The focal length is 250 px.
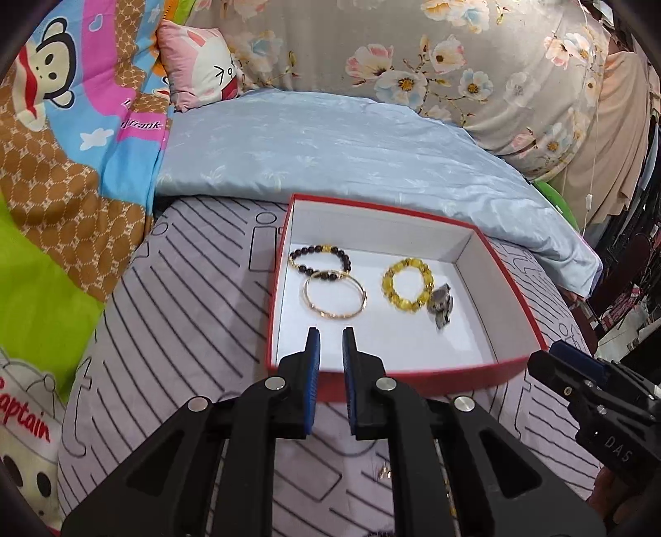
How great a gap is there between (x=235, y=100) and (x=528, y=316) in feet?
3.140

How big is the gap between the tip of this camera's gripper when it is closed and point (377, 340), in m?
0.103

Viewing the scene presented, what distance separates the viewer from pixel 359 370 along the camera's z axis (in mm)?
88

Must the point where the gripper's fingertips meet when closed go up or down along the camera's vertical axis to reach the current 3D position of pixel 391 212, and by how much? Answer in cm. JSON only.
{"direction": "up", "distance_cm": 9.6}

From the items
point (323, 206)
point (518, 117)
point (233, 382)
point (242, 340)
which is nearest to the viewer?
point (233, 382)

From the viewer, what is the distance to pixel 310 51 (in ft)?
2.365

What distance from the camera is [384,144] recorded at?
0.546 meters

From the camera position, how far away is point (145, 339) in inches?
6.67

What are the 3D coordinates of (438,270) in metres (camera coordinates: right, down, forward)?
(0.138, 0.003, 0.305)

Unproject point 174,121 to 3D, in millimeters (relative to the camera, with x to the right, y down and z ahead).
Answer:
(-405, -380, 485)

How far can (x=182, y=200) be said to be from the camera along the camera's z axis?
31.6cm

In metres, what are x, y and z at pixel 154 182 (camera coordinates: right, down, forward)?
(-0.255, -0.123, 0.287)

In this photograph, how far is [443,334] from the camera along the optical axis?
23.4 centimetres

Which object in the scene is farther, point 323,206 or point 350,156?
point 350,156

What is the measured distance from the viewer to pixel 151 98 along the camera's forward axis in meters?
0.393

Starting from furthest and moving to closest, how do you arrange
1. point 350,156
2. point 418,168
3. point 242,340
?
point 418,168, point 350,156, point 242,340

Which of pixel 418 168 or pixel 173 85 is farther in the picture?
pixel 173 85

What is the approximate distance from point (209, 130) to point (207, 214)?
279mm

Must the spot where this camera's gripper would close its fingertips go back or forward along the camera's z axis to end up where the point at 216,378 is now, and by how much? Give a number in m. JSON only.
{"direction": "forward", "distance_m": 0.037}

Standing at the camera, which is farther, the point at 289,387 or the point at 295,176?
the point at 295,176

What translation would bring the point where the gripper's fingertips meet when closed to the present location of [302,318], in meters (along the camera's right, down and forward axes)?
(-0.025, 0.010, 0.092)

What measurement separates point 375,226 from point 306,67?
3.023ft

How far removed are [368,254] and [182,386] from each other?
0.240 meters

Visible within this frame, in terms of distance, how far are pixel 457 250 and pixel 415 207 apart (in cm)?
9.0

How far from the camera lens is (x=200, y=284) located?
0.225 metres

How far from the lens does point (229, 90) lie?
70.3 centimetres

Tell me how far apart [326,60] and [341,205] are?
35.68 inches
